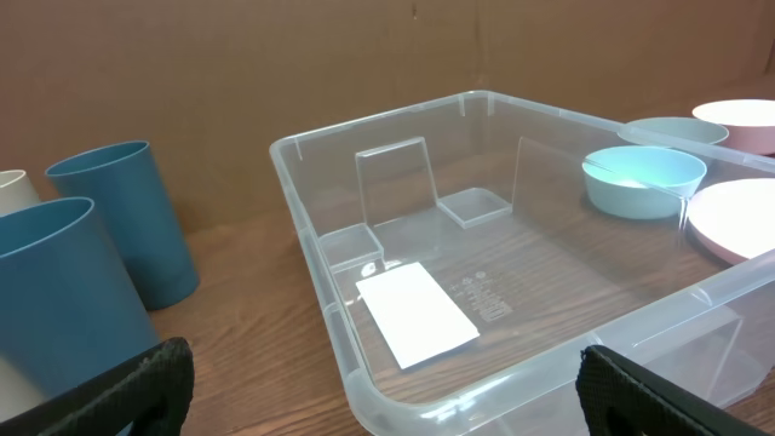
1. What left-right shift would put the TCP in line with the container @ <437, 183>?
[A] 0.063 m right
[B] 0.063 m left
[A] 0.063 m right
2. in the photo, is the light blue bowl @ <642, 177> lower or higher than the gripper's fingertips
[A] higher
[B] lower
[A] higher
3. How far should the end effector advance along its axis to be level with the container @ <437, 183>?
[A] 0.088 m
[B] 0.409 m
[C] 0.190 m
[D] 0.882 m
[B] 0.409 m
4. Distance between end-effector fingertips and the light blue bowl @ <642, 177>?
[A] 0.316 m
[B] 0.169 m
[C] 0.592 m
[A] 0.316 m
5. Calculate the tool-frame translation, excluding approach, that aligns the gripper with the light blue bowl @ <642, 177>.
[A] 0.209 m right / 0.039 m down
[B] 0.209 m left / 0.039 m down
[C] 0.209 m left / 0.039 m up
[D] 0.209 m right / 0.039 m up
[A] 0.209 m right / 0.039 m down
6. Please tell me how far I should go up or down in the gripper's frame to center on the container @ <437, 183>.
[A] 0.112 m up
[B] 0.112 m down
[B] 0.112 m down
